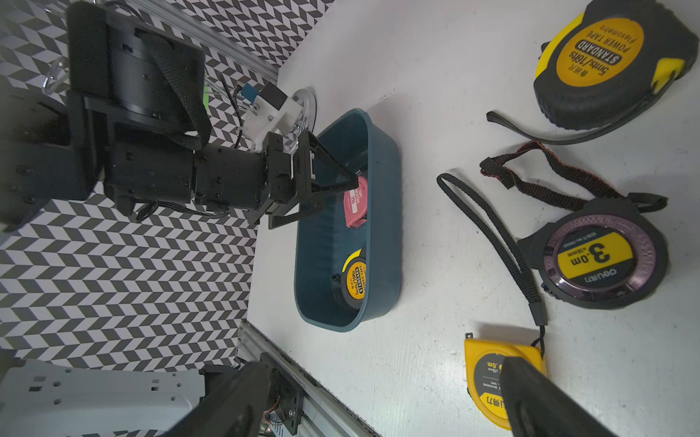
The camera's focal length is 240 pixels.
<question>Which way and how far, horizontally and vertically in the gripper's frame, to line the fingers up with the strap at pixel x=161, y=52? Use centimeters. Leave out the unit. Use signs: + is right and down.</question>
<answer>[-13.7, -11.3]</answer>
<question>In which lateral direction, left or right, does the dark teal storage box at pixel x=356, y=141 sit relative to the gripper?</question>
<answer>left</answer>
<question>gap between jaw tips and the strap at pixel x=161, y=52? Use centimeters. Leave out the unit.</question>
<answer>22.0</answer>
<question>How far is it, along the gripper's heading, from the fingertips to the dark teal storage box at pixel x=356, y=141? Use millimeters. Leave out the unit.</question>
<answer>301</answer>
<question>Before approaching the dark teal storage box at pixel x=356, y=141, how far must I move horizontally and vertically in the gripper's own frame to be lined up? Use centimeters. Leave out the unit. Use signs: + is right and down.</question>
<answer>[-1.6, -3.4]</answer>
